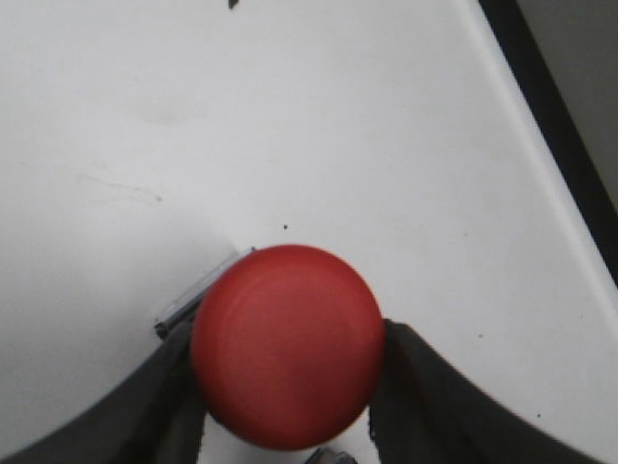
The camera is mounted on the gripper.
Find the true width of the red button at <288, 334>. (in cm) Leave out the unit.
3.8
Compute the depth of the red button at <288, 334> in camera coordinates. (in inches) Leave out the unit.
4.1
